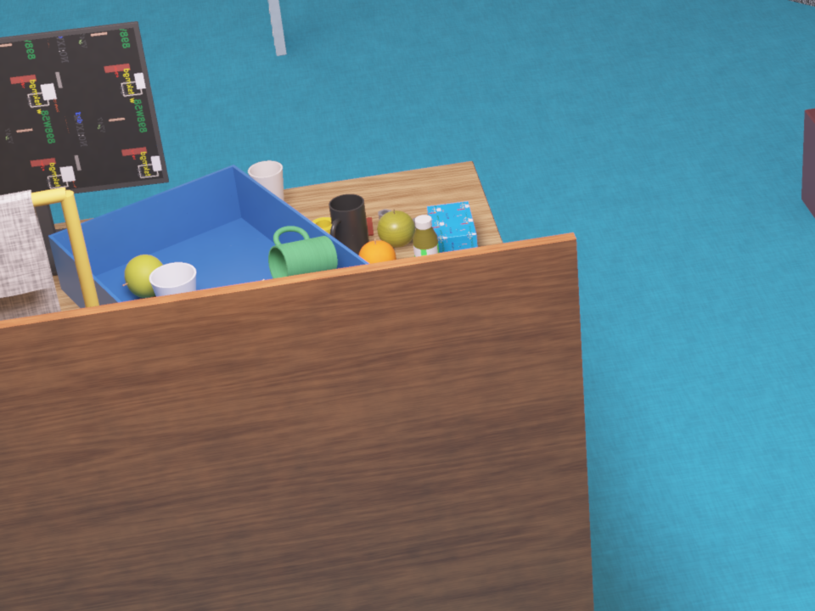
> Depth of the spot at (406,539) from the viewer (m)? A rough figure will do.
2.7 m
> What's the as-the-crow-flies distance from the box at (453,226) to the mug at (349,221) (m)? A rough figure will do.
0.2 m
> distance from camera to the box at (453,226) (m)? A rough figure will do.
3.2 m
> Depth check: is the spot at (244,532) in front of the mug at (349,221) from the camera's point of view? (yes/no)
yes
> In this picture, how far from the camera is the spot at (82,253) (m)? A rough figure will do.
2.7 m
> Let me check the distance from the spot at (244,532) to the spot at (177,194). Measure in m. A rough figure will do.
0.9 m
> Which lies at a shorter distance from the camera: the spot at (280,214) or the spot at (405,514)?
the spot at (405,514)
